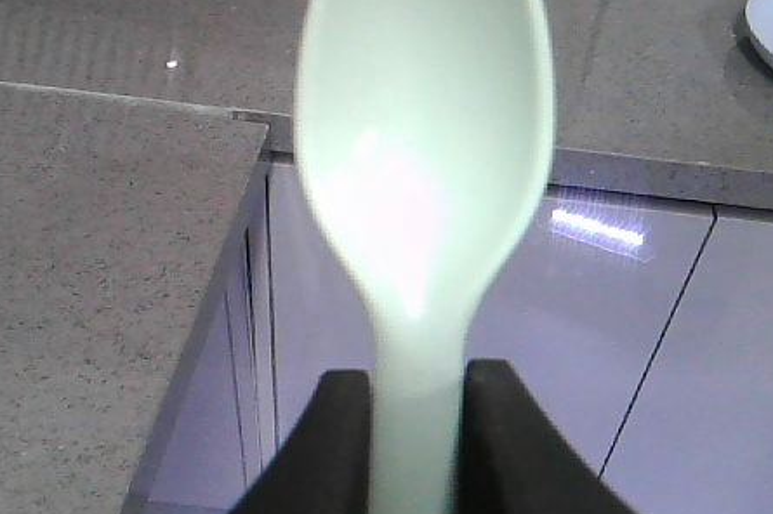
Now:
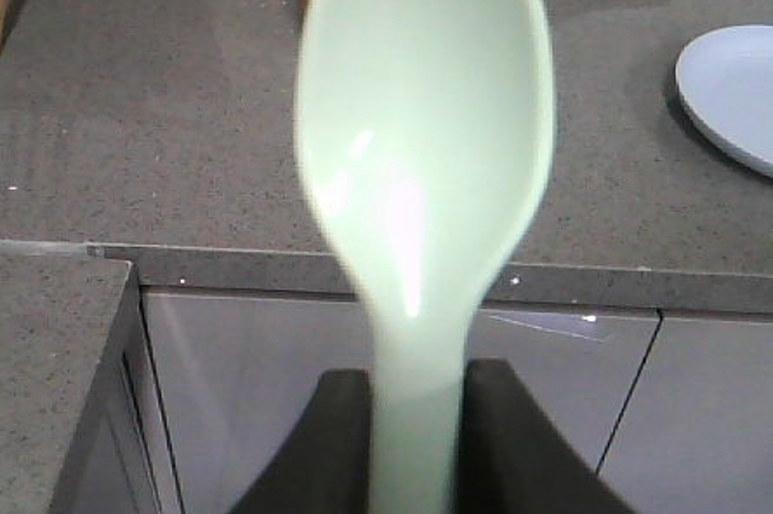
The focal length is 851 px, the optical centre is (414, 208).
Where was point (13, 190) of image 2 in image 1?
[171, 66]
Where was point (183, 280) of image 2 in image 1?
hidden
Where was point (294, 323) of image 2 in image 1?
hidden
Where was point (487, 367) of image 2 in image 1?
on the gripper
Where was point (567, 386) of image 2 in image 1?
[626, 279]
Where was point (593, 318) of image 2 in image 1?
[653, 213]
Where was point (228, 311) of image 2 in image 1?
hidden
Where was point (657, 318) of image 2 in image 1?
[711, 216]
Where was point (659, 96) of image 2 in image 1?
[728, 32]
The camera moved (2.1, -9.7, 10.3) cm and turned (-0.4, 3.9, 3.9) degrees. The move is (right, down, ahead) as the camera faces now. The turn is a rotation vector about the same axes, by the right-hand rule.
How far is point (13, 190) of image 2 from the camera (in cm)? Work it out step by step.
Same point in image 1: (171, 66)
Lens distortion: small
Corrected for the turn = (171, 66) rotated by (0.4, -3.9, -3.9) degrees = (97, 76)
Disparity in y = 76 - 190 = -114 px
Pixels from centre = 76 - 208 = -132 px
Depth = (focal length · move down - pixels from centre · move ahead) / disparity = (851 · (-9.7) - (-132) · 10.3) / (-114) = (-8254.7 - (-1359.6)) / (-114) = -6895.1 / (-114) = 60.5 cm
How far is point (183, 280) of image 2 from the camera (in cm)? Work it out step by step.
Same point in image 1: hidden, so can't triangulate
Depth ≈ 59.8 cm
